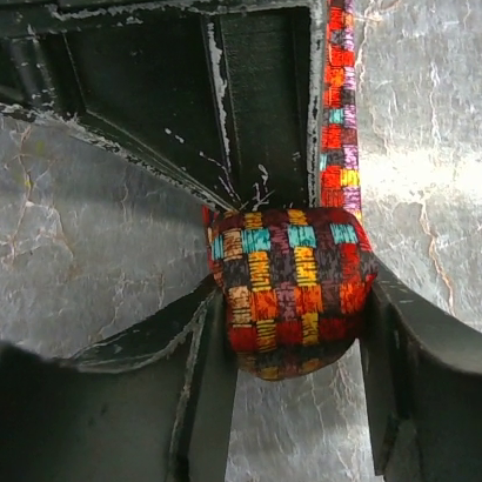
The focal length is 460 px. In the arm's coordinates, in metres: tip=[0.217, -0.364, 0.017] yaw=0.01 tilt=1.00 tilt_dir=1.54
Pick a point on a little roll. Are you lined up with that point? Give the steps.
Little roll: at (289, 292)
Where the gripper would land if lowered straight down: (300, 262)
Offset right in the image ≈ -0.005 m
Offset up in the image ≈ -0.007 m
Image right, in the arm's axes = (cos(yaw), sin(yaw)) = (cos(0.01), sin(0.01)) = (1.000, 0.010)
Image up, in the arm's axes = (-sin(yaw), cos(yaw)) = (-0.010, 1.000)
Move = offset right × image right + offset up × image up = -0.005 × (1.000, 0.010) + (-0.007) × (-0.010, 1.000) = (-0.005, -0.007) m
Goal = tip + move = (0.217, -0.364) + (-0.005, -0.007) = (0.212, -0.371) m
Length of the move = √((-0.005)² + (-0.007)²) = 0.009 m
Lined up (within 0.02 m)? 0.009 < 0.02, so yes
